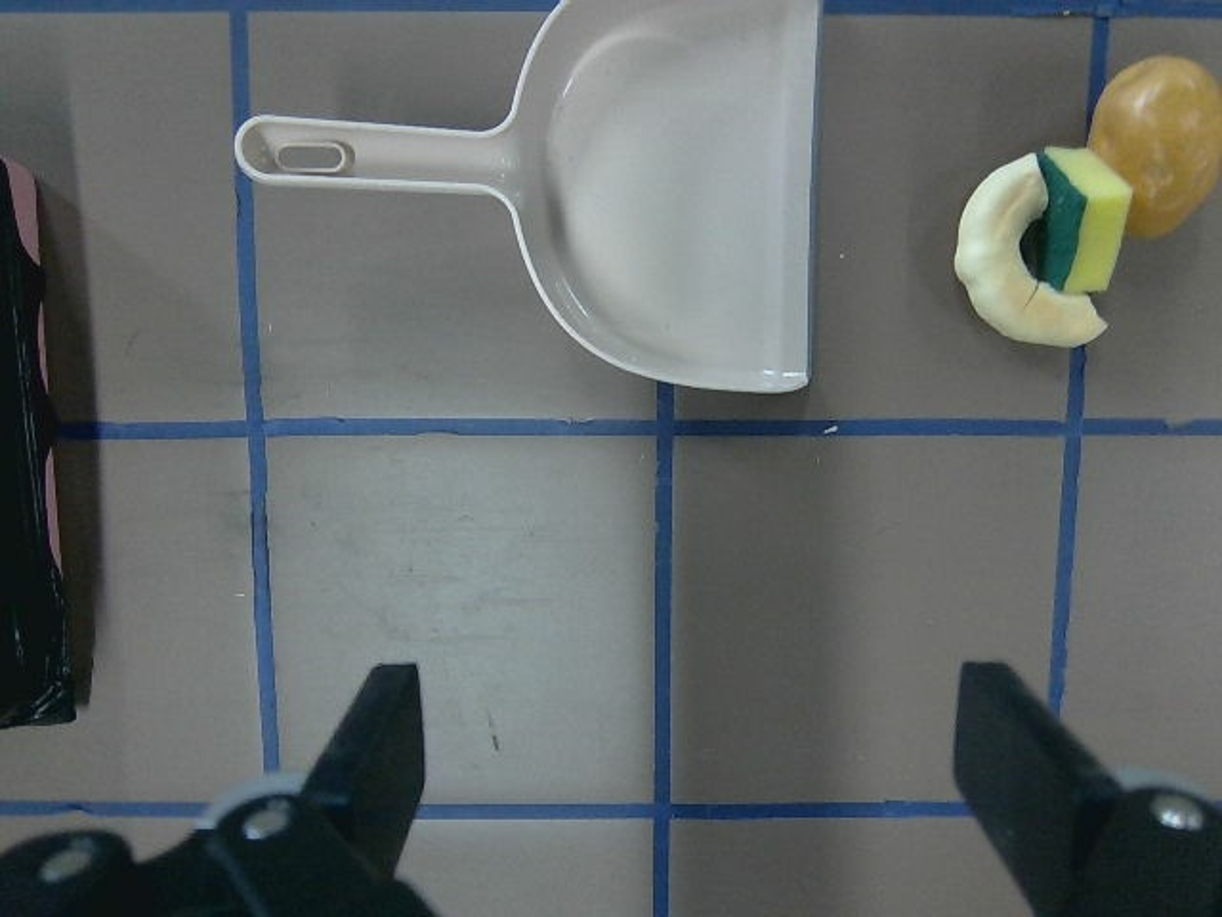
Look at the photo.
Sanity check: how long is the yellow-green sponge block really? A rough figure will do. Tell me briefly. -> At its longest, the yellow-green sponge block measures roughly 3 inches.
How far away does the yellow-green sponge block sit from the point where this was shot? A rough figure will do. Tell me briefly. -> Along the camera's viewing axis, the yellow-green sponge block is 18 inches out.
